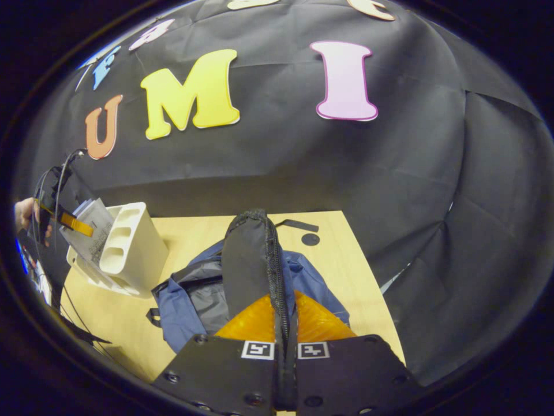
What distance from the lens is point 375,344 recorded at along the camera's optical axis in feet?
0.176

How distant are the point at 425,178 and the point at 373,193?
208 millimetres

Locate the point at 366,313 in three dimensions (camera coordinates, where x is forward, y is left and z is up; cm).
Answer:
(33.3, -20.2, -26.6)

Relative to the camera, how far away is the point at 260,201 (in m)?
0.669

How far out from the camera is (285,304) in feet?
0.355

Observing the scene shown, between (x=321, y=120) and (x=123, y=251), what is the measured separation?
640 mm

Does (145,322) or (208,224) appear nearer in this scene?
(145,322)

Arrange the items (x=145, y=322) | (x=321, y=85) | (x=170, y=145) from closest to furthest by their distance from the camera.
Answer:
(x=145, y=322)
(x=321, y=85)
(x=170, y=145)

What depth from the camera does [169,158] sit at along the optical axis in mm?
574

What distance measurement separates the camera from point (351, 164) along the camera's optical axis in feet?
1.809

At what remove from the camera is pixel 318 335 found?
0.073 meters

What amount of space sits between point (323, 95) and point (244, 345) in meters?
0.576

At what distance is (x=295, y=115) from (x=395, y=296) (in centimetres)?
91.8

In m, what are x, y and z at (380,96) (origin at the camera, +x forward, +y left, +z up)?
(0.397, -0.286, 0.375)

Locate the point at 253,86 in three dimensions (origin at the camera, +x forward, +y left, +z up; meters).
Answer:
(0.433, 0.070, 0.390)

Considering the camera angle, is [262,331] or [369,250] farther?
[369,250]

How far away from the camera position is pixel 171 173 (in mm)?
604

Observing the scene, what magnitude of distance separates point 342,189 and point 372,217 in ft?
0.567

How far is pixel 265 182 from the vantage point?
616mm

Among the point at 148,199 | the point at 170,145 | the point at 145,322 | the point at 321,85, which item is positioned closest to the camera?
the point at 145,322

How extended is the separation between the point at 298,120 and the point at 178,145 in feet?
1.294

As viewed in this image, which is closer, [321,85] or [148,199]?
[321,85]

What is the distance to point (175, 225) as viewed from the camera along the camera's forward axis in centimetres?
69.4
